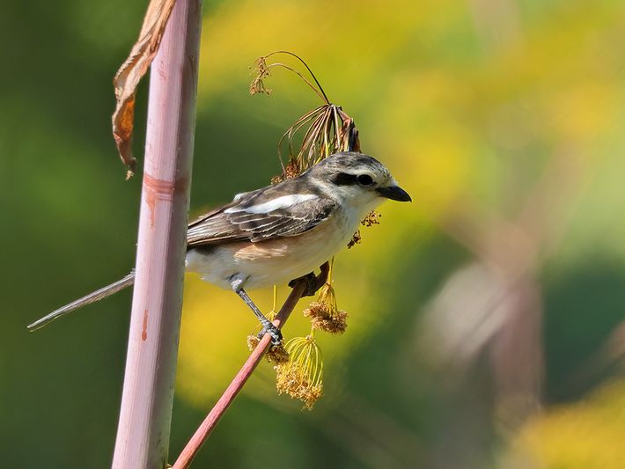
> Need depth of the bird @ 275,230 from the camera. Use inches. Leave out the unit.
22.4
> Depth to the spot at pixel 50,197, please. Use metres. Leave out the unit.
0.763
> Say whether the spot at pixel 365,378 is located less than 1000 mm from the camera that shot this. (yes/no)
yes
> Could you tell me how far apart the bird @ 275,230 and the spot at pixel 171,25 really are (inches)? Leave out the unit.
9.1
